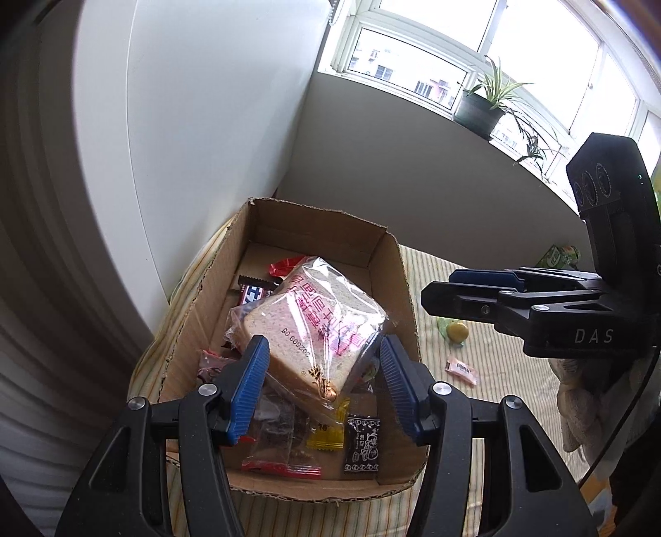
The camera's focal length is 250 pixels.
[request] Depth to the surface at x=139, y=323, please.
[reply] 6.0 inches.
[request] Could you work out the distance between the surface at x=148, y=293 and the surface at x=364, y=383?
[reply] 7.7 inches.
[request] Give me the depth of the surface at x=513, y=322.
[reply] 3.3 inches.
[request] 10 inches — is the surface at x=253, y=455 closer than that to the camera? Answer yes or no.
[reply] Yes.
